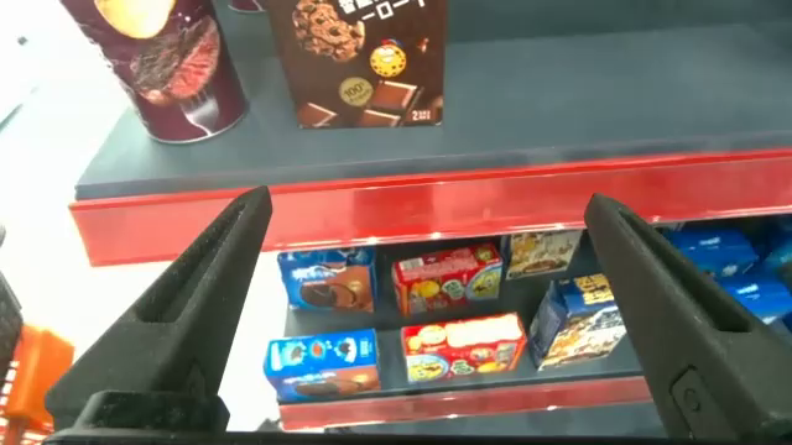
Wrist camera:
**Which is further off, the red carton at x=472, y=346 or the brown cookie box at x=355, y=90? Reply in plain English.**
The red carton is more distant.

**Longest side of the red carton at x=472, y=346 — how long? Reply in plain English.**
Roughly 162 mm.

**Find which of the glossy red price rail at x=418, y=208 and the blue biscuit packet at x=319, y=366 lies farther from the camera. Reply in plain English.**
The blue biscuit packet.

